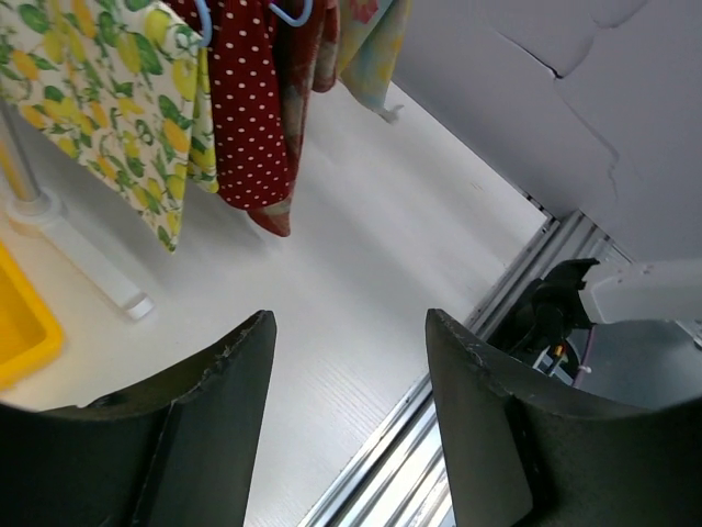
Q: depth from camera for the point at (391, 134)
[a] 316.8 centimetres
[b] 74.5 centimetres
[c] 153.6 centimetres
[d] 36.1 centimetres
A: [b]
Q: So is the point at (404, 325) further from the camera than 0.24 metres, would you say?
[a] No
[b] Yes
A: [b]
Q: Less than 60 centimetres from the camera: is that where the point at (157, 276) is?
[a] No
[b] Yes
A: [b]
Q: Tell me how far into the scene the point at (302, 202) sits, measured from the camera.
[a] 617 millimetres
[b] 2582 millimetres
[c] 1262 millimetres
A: [a]
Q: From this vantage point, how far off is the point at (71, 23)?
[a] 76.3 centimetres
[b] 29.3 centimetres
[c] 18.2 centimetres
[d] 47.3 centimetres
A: [b]
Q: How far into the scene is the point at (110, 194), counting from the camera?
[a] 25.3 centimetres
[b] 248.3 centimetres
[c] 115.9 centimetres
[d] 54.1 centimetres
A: [d]
